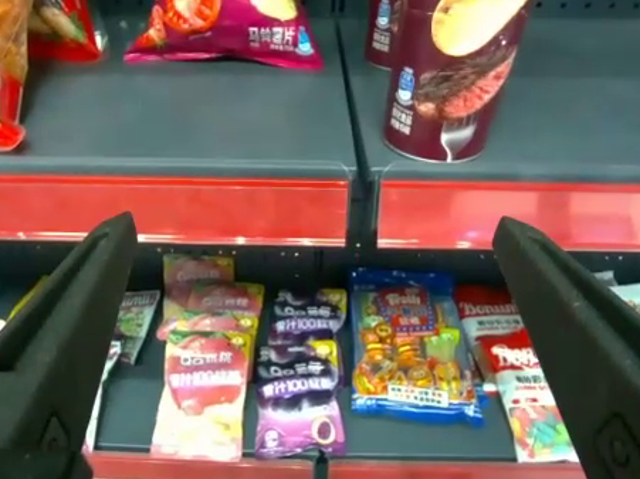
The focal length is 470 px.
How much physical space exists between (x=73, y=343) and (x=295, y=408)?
52.7 centimetres

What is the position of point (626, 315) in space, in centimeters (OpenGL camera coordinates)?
(5.8, -1.4, -9.3)

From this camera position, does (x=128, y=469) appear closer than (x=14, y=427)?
No

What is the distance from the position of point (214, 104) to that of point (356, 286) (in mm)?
409

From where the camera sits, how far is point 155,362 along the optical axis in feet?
2.008

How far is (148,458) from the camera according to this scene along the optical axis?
1.736 feet

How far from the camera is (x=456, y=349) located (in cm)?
63.4

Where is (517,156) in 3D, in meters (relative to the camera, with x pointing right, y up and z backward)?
(0.120, 0.051, -0.296)

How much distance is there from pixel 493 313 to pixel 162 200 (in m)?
0.549

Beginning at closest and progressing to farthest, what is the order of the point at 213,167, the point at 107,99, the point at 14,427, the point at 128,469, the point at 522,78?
the point at 14,427, the point at 213,167, the point at 107,99, the point at 522,78, the point at 128,469

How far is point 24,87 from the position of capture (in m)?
0.345

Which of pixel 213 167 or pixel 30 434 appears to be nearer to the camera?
pixel 30 434

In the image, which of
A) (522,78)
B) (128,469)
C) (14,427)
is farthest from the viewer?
(128,469)

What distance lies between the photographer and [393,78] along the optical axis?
0.925ft

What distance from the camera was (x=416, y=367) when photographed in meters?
0.609

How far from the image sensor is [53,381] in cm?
7.3

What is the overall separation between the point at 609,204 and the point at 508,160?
0.062m

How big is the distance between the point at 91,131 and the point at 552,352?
0.967 feet

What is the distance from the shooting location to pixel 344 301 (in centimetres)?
68.3

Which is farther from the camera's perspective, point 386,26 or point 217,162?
point 386,26

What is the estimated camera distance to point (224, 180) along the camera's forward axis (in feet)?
0.881

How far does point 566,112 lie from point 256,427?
46.0cm

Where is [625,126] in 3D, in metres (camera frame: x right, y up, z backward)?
(0.207, 0.077, -0.336)
